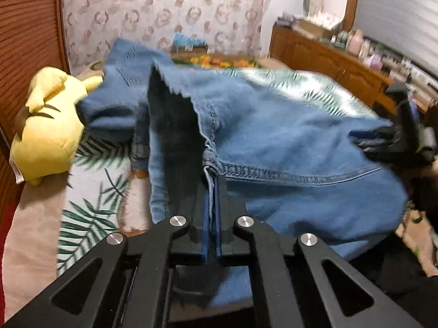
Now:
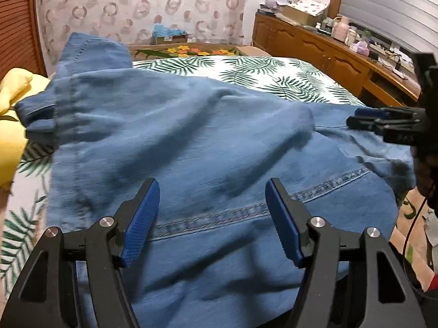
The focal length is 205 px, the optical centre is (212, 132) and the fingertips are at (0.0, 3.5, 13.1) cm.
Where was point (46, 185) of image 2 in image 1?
[112, 178]
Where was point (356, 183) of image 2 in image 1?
[375, 174]
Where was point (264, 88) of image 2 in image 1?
[294, 101]
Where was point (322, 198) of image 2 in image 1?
[350, 181]
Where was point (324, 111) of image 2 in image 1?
[345, 122]
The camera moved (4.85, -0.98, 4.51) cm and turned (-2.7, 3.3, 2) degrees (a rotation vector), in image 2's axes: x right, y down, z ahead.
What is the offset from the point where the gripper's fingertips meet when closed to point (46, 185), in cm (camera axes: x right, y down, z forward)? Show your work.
In image 1: (112, 178)
Lens distortion: too large to triangulate
Depth by eye: about 15.4 cm
Right of the camera: about -17.1 cm
Down from the camera: about 5.6 cm
From the fingertips = (right, down, depth) - fingertips = (-17.1, 5.6, 15.4) - (0.0, 3.5, 13.1) = (-17.1, 2.1, 2.3) cm
Is that point where the fingertips would close? no
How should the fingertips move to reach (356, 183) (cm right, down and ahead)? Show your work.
In image 1: (375, 174)
Lens distortion: noticeable, but triangulation still works here
Without the rotation = (375, 174) rotated by (2.7, -3.3, -2) degrees = (357, 157)
Shift in y = 157 - 183 = -26 px
Pixels from centre = 157 - 132 = 25 px
Depth = (focal length * move down - pixels from centre * move ahead) / shift = (205 * (-0.98) - 25 * 4.51) / (-26) = (-200.9 - 112.75) / (-26) = -313.65 / (-26) = 12.1 cm
Right of the camera: about 10.7 cm
Down from the camera: about 3.8 cm
From the fingertips = (right, down, depth) - fingertips = (10.7, 3.8, 12.1) - (0.0, 3.5, 13.1) = (10.7, 0.3, -1.0) cm
Is that point where the fingertips would close? no
